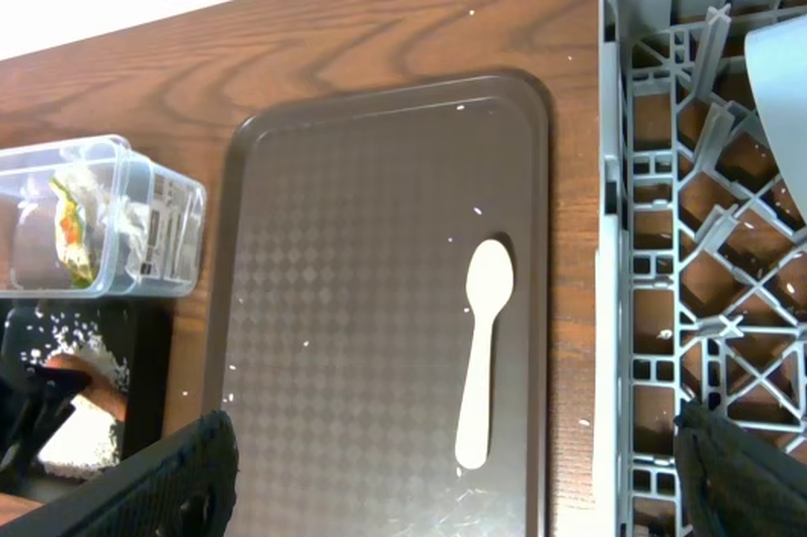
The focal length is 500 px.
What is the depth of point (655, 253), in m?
0.313
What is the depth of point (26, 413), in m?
0.366
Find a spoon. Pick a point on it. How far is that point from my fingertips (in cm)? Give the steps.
Where the fingertips would meet: at (444, 452), depth ≈ 9.5 cm
Spoon: at (489, 271), depth ≈ 35.8 cm
Ahead = object depth - fingertip depth = 35.8 - 9.5 = 26.3 cm
Right of the fingertips ≈ 3.2 cm
Down from the fingertips ≈ -3.5 cm
Straight-line distance = √(ahead² + right² + down²) = √(26.3² + 3.2² + (-3.5)²) = 26.7 cm
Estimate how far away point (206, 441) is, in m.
0.082
